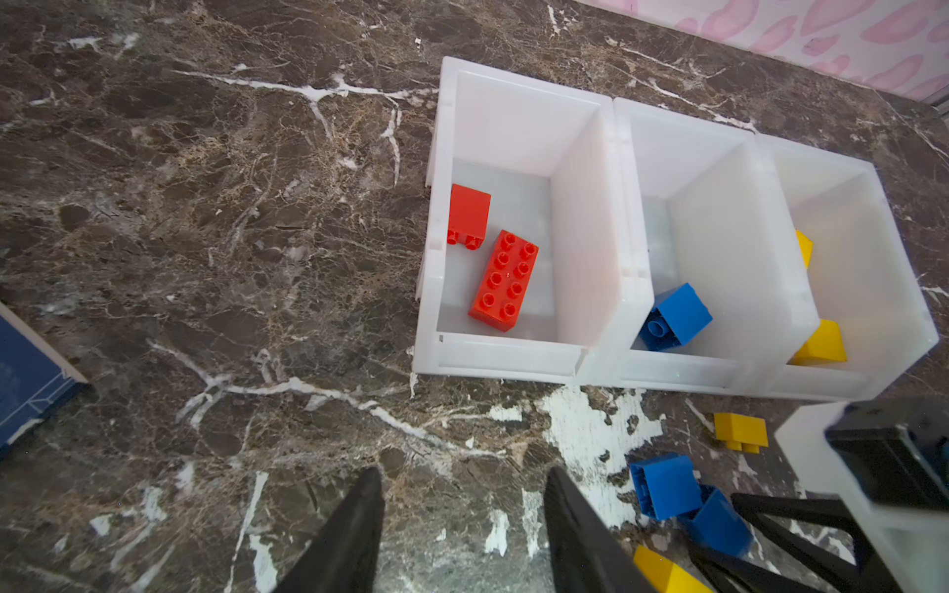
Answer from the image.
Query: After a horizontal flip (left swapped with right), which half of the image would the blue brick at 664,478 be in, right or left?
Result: Left.
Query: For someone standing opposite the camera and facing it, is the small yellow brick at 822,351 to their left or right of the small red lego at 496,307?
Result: Left.
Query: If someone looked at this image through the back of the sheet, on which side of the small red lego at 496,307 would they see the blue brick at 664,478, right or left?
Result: Left.
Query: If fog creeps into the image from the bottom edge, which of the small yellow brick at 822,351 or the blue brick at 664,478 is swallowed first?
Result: The blue brick.
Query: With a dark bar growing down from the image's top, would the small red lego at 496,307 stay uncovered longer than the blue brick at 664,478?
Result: No.
